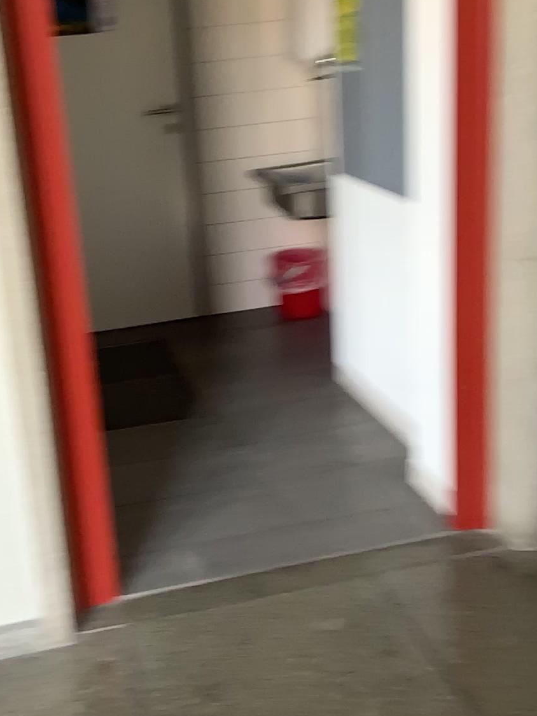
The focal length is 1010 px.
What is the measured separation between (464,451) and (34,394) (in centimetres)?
122

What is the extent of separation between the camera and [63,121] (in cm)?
430

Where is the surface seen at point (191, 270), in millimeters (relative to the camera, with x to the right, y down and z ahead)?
(-370, -426, 4878)

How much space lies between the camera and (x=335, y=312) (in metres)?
4.17

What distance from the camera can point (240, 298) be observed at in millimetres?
4967

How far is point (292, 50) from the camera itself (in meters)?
4.64

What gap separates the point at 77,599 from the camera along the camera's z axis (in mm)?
2555

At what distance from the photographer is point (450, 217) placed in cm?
266

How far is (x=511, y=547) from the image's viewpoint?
111 inches

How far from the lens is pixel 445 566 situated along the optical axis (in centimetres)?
275

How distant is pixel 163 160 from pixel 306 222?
2.47 ft

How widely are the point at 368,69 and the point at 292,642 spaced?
196 centimetres

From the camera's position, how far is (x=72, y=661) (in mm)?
2421

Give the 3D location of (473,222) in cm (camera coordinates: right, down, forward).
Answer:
(53, -35, 263)

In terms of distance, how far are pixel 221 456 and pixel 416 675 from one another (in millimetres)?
1277

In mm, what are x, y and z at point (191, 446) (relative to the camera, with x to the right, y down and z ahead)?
(-267, 309, 3530)
